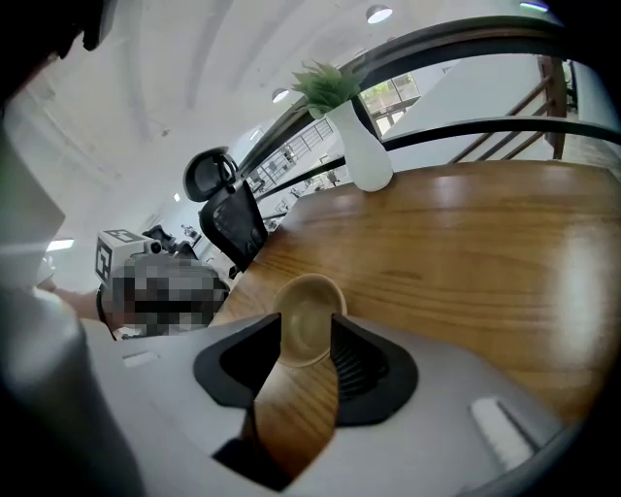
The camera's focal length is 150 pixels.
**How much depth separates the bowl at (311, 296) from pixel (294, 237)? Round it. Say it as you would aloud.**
twenty-one centimetres

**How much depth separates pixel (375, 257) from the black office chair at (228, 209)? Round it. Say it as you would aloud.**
thirty-five centimetres

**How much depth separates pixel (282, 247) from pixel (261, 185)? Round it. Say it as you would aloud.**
four hundred seventy-one centimetres

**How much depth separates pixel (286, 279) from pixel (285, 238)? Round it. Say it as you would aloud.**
thirteen centimetres

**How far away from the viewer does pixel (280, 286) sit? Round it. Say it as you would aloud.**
thirty-two centimetres

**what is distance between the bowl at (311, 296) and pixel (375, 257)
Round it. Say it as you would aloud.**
twelve centimetres

